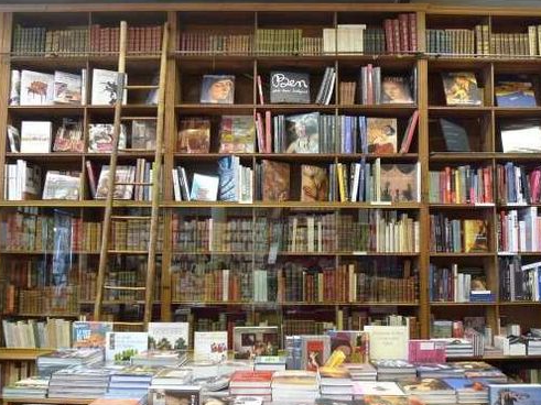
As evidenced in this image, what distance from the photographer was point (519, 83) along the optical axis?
493 cm

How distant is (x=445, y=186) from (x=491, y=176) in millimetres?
377

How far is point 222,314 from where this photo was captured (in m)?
4.57

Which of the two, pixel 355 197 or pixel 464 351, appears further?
pixel 355 197

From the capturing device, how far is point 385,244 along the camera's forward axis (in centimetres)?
460

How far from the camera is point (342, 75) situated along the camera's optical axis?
16.4 feet

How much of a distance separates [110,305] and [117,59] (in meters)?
2.00

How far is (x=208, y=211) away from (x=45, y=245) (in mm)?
1367

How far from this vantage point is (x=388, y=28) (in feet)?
15.5

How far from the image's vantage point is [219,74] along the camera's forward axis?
4.97m

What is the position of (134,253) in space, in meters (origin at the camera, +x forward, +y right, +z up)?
(4.64, -1.06, -0.40)

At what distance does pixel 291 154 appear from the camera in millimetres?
4701

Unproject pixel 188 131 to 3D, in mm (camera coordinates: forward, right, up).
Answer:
(4918, -682, 596)

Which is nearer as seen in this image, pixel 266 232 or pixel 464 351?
pixel 464 351

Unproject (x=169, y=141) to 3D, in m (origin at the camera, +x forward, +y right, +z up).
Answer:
(4.74, -0.82, 0.49)

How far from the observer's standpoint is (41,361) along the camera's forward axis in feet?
9.82

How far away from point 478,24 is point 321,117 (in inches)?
61.9

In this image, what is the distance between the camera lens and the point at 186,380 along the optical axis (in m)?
2.61

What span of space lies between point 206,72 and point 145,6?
0.71m

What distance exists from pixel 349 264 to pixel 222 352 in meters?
1.73

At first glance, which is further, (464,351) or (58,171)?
(58,171)
